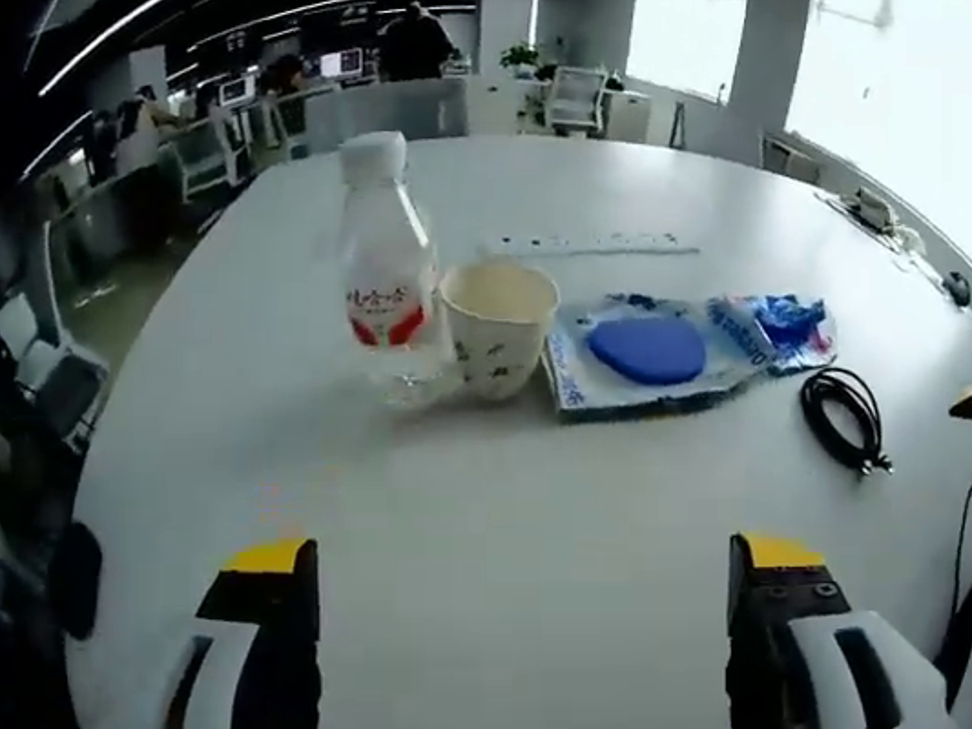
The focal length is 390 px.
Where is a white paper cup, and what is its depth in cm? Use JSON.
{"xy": [498, 303], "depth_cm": 26.3}
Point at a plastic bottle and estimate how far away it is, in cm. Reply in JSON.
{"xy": [385, 245], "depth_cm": 17.3}
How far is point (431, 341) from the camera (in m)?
0.224
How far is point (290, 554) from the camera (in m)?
0.084
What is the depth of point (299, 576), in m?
0.077
